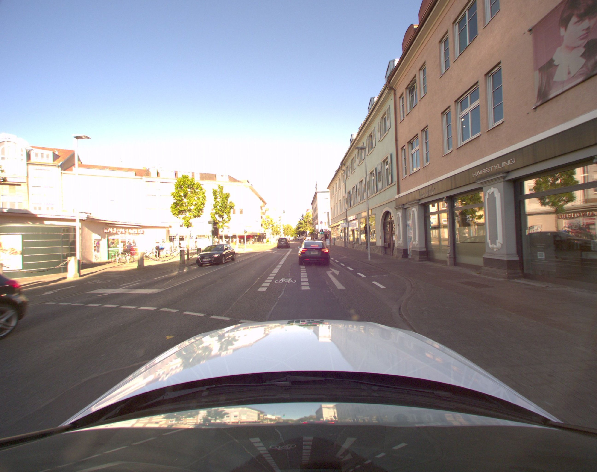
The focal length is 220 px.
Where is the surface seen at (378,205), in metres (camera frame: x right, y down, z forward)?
(6.01, -2.32, 17.82)

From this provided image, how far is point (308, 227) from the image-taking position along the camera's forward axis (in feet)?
249

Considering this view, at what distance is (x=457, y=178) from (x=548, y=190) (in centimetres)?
302

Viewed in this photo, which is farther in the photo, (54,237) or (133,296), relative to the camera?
(54,237)

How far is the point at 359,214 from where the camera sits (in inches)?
927

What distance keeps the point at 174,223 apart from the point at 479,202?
2295 inches

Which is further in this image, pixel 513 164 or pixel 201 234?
pixel 201 234

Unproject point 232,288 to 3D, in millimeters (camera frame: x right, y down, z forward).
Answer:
(-2265, 1721, 7220)

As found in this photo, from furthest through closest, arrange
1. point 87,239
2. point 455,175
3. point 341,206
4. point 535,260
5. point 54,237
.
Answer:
point 341,206
point 87,239
point 54,237
point 455,175
point 535,260

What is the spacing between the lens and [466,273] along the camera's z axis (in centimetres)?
785

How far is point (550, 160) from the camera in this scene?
5677mm

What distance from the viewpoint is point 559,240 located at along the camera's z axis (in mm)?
6978

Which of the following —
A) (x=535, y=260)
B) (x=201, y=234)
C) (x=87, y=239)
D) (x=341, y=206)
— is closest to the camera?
(x=535, y=260)

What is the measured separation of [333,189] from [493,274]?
33.4 meters

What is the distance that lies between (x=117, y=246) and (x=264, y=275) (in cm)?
2171

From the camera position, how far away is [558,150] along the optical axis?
5407mm

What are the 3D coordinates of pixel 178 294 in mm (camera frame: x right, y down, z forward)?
(-3715, 1748, 6662)

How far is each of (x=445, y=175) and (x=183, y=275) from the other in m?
13.0

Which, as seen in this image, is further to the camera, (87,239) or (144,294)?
(87,239)

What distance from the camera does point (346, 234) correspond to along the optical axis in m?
30.1

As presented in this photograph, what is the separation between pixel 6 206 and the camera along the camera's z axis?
136 ft

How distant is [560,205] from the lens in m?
7.20

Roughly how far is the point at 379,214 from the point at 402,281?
11.0 metres
